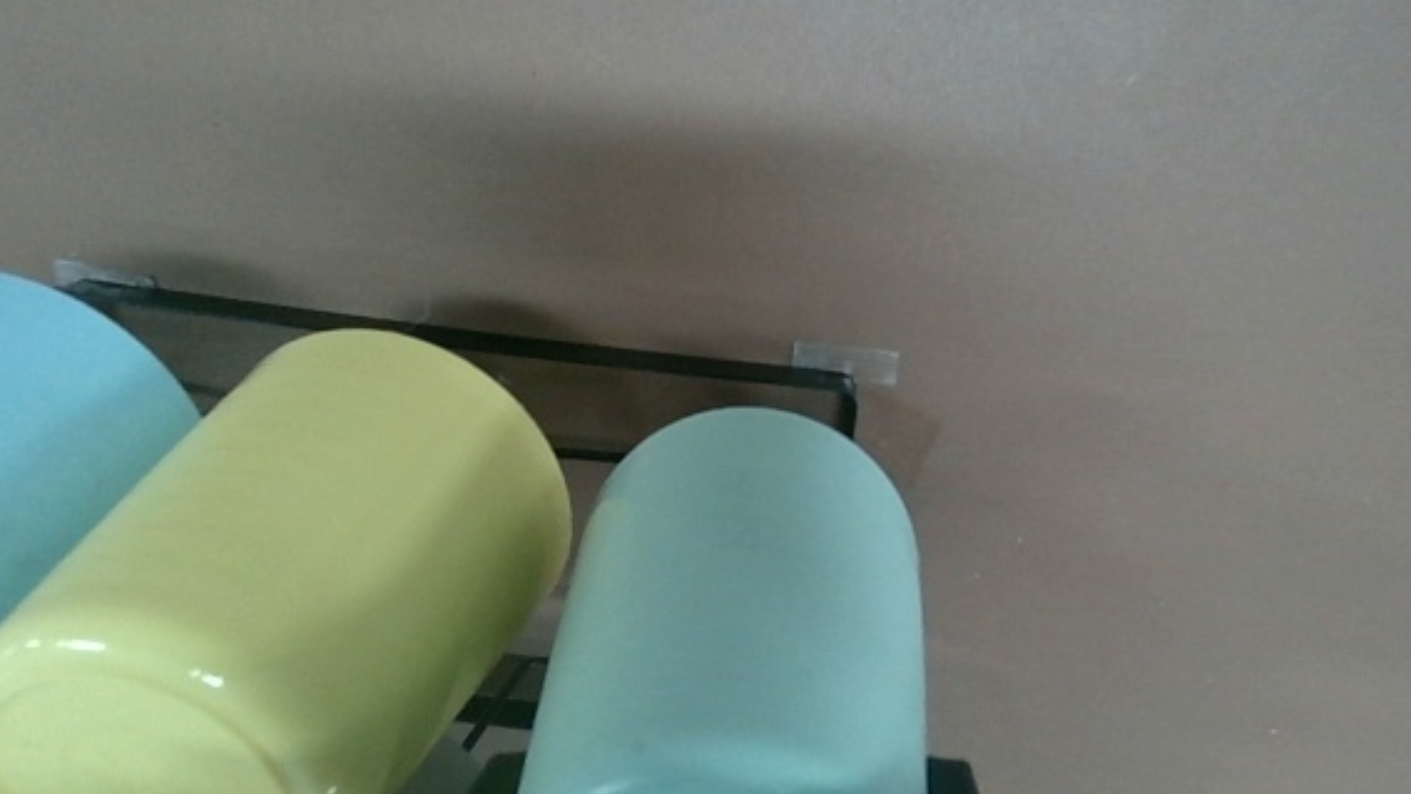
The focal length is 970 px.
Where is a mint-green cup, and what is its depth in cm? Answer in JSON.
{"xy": [722, 728], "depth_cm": 12.5}
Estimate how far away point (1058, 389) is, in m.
0.28
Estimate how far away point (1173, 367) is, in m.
0.28
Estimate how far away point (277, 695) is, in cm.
12.8
